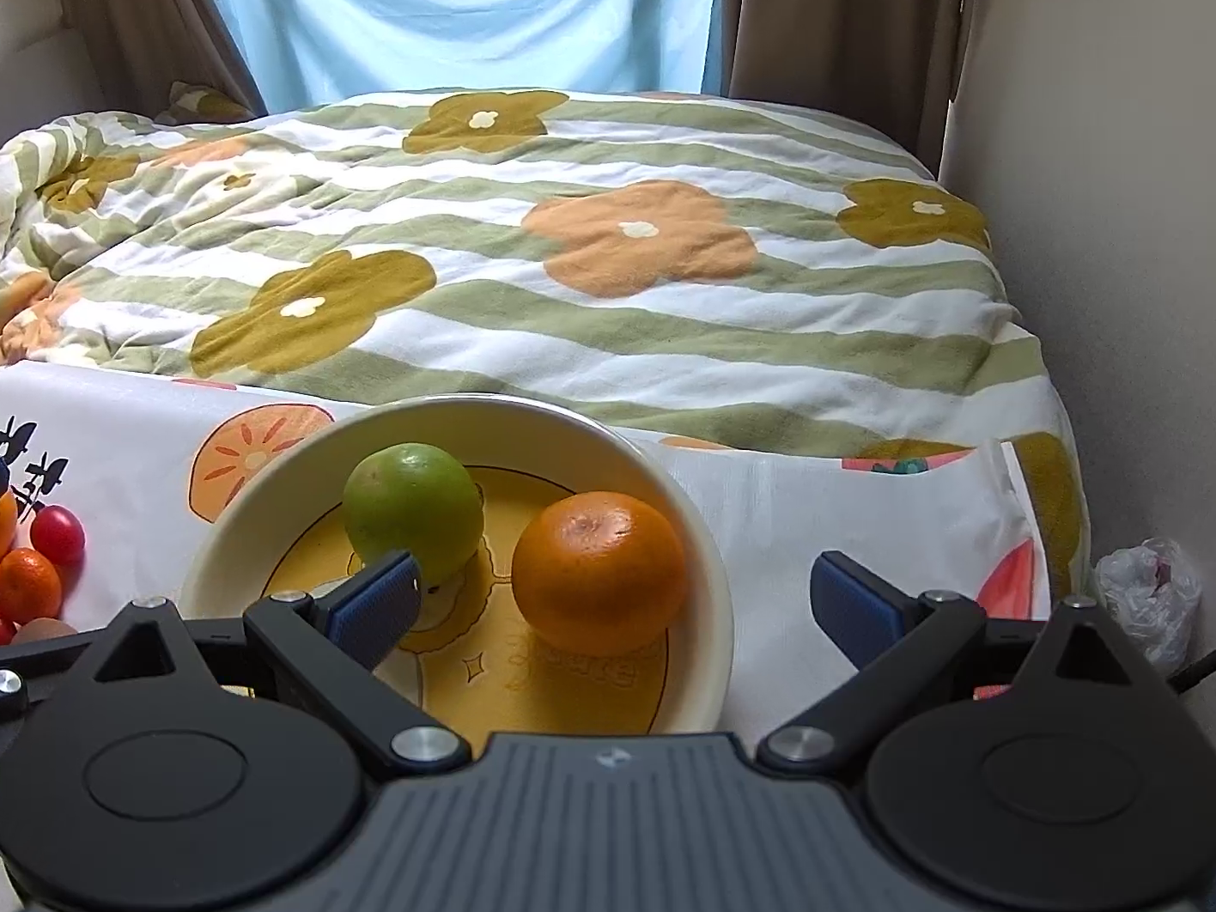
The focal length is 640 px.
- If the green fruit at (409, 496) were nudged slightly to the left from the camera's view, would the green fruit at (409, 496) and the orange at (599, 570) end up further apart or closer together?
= further apart
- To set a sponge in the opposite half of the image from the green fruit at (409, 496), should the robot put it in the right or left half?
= right
